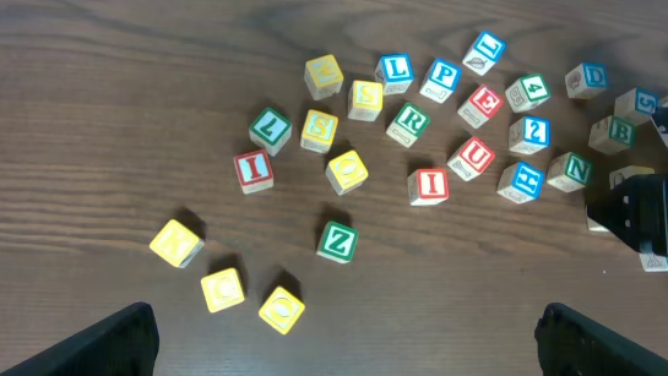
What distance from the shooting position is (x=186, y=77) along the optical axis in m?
0.41

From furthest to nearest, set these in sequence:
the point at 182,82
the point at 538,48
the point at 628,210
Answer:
the point at 538,48 → the point at 182,82 → the point at 628,210

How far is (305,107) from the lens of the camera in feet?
1.38

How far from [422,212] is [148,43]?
0.33m

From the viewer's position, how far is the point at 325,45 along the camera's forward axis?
0.44 metres

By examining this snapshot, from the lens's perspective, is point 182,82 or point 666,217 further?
point 182,82

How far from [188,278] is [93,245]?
89 mm

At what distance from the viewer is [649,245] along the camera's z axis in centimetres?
32.2

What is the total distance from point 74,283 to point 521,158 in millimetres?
462

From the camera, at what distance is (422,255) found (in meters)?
0.40

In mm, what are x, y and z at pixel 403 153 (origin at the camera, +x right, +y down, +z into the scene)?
(74, -36, 422)

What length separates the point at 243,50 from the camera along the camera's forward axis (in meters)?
0.42

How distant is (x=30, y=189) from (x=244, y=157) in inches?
7.71

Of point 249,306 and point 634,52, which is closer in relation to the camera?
point 249,306

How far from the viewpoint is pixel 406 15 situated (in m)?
0.47

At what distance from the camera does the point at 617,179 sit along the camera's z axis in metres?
0.44

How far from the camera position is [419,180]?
0.39 meters

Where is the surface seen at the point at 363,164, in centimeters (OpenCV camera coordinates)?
(3.1, -2.4, 41.3)

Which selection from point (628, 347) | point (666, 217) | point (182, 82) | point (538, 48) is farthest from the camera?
point (538, 48)

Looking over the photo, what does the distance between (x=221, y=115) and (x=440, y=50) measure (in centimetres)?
25.9

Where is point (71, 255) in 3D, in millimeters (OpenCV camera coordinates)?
(-232, 60, 356)

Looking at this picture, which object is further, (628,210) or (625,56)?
(625,56)

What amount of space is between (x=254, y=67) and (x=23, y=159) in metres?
0.23
